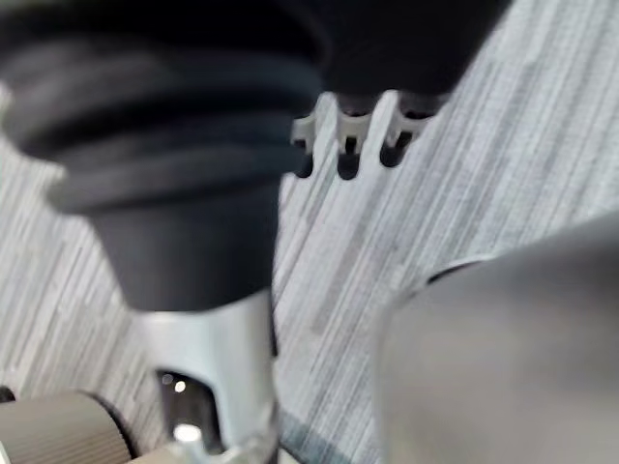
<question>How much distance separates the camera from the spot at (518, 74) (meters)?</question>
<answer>Approx. 0.57 meters</answer>
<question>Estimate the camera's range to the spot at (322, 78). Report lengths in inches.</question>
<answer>Approx. 3 inches</answer>
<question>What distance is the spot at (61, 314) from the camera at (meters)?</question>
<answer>Approx. 1.08 meters</answer>
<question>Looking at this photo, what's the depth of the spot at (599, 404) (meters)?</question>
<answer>Approx. 0.13 meters</answer>
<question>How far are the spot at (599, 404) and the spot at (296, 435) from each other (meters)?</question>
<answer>Approx. 0.62 meters</answer>
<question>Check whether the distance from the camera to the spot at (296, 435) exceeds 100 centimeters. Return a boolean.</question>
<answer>False</answer>
